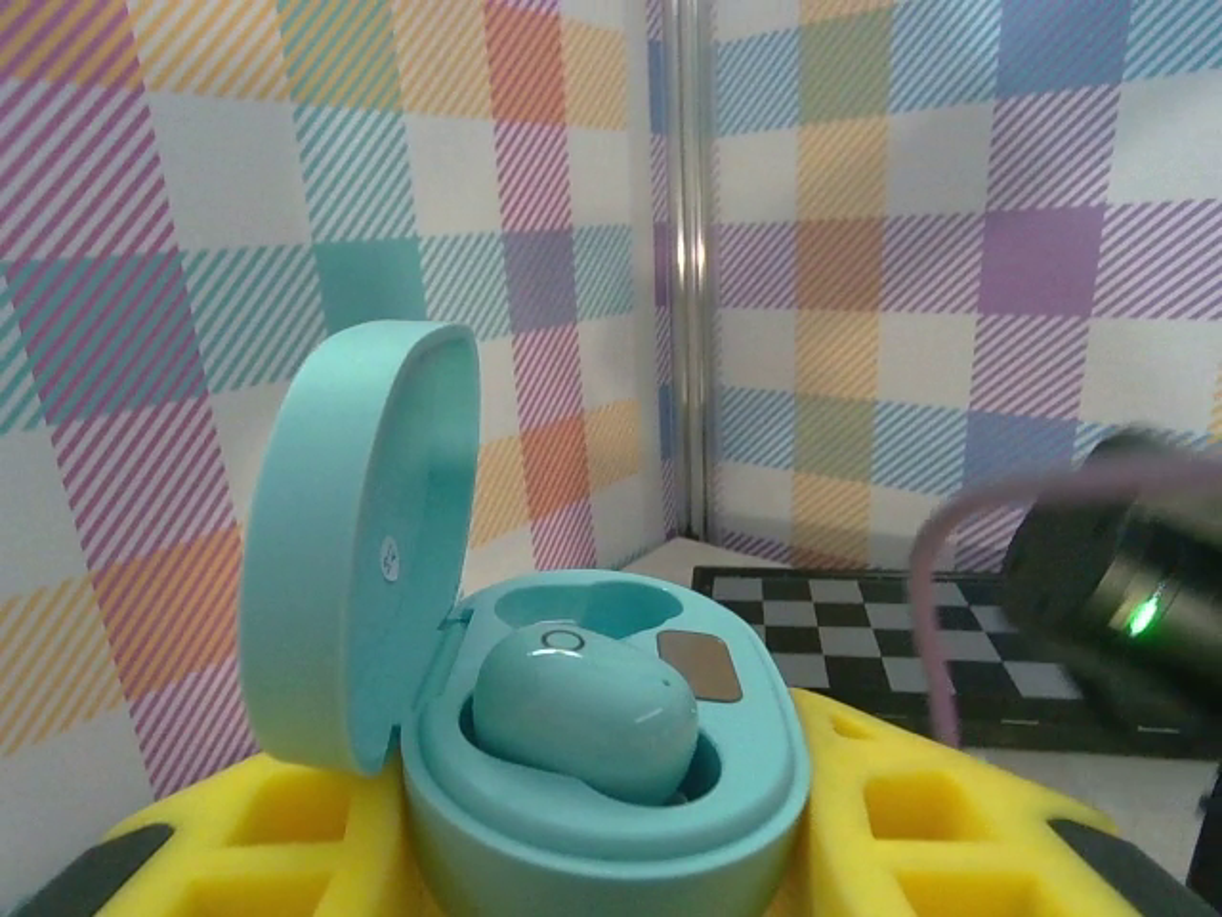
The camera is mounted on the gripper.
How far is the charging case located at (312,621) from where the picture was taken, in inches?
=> Approximately 2.2 inches.
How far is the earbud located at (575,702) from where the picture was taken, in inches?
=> Approximately 2.5 inches.
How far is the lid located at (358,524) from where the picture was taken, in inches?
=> Approximately 2.1 inches.
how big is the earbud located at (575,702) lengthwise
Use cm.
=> around 2.0 centimetres
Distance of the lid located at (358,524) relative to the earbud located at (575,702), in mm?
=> About 24 millimetres.
